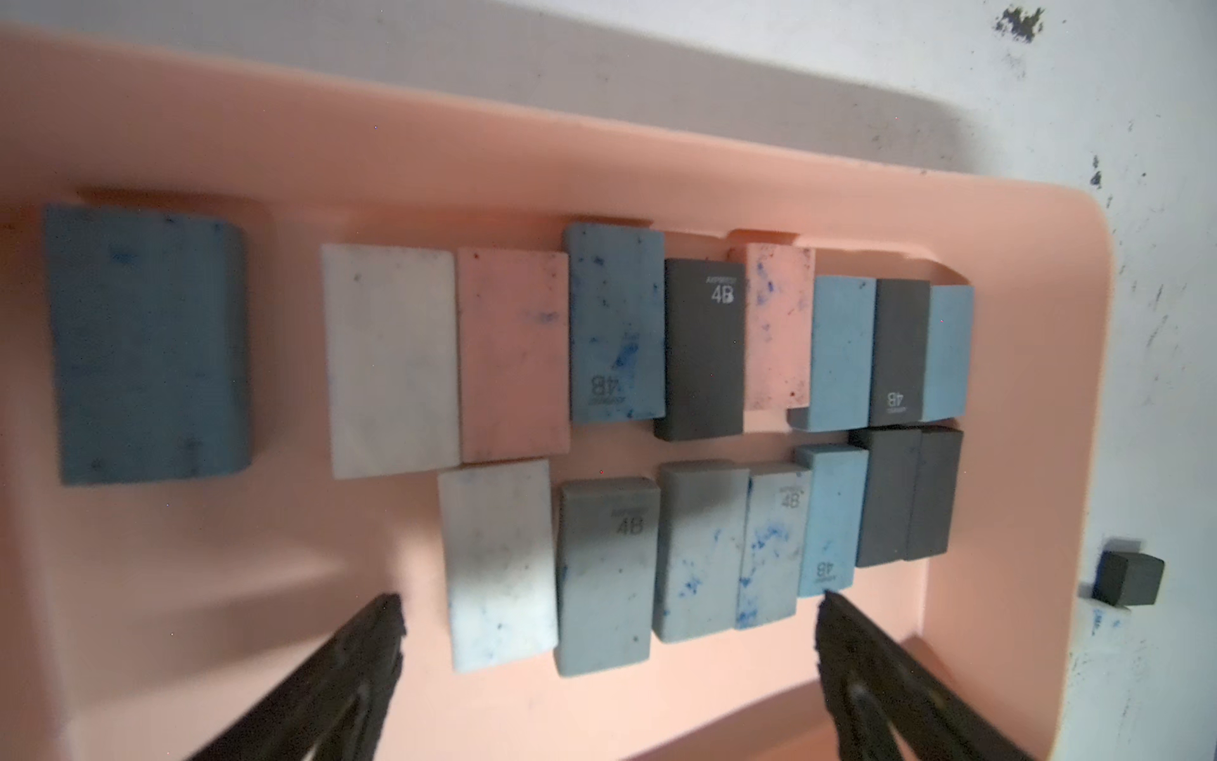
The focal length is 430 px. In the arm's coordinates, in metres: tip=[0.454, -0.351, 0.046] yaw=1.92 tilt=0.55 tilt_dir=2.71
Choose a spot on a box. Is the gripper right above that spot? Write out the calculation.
Box: at (164, 593)
Where the gripper would land: (580, 574)
Error right in the image: about -0.087 m
Error up in the image: about 0.007 m (measured in the arm's xy plane; from this camera angle, the point appears below the landing spot)
Image right, in the arm's axes = (cos(yaw), sin(yaw)) = (cos(1.92), sin(1.92)) = (-0.342, 0.940)
Image up, in the arm's axes = (-sin(yaw), cos(yaw)) = (-0.940, -0.342)
Move = error right * image right + error up * image up = -0.087 * (-0.342, 0.940) + 0.007 * (-0.940, -0.342) = (0.023, -0.084) m
Goal = tip + move = (0.454, -0.351) + (0.023, -0.084) = (0.477, -0.435) m
Length of the move = sqrt(0.023^2 + (-0.084)^2) = 0.087 m
Lined up (within 0.02 m)? 0.087 >= 0.02, so no
